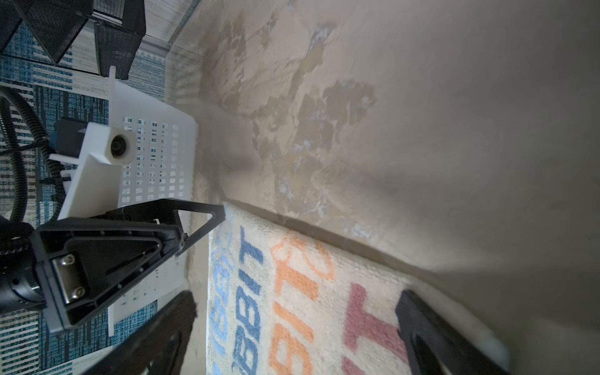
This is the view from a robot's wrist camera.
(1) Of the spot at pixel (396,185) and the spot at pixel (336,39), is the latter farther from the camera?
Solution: yes
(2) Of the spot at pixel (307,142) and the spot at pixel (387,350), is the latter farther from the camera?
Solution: no
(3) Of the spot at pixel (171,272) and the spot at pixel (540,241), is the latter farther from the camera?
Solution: no
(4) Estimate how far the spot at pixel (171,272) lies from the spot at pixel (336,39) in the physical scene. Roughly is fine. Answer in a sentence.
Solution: The direct distance between the spot at pixel (336,39) and the spot at pixel (171,272) works out to 39 centimeters.
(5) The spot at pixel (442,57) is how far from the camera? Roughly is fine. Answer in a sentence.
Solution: Measured from the camera, the spot at pixel (442,57) is 9 centimeters away.
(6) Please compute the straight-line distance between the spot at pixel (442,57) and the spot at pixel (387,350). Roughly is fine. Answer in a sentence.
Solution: The distance separating the spot at pixel (442,57) and the spot at pixel (387,350) is roughly 13 centimeters.
